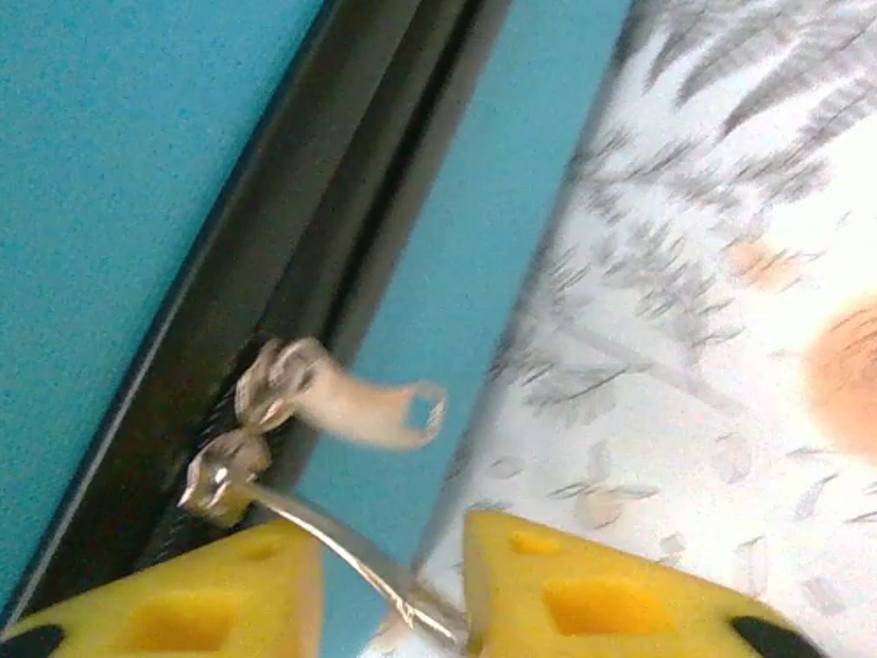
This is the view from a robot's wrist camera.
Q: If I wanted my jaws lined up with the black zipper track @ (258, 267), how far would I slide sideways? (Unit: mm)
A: 18 mm left
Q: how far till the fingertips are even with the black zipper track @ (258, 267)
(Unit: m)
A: 0.014 m
